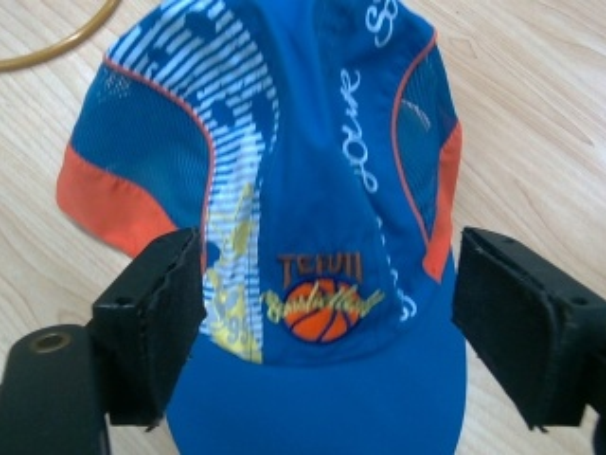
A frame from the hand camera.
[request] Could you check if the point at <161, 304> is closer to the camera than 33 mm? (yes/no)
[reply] no
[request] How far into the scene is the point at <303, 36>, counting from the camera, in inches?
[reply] That's 5.3 in.
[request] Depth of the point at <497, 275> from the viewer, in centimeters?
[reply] Around 8.4 cm.
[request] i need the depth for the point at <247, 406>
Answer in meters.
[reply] Approximately 0.188 m.
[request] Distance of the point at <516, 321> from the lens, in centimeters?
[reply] 7.8 cm.
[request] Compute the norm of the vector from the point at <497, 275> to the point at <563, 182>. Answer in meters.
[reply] Looks like 0.210 m.
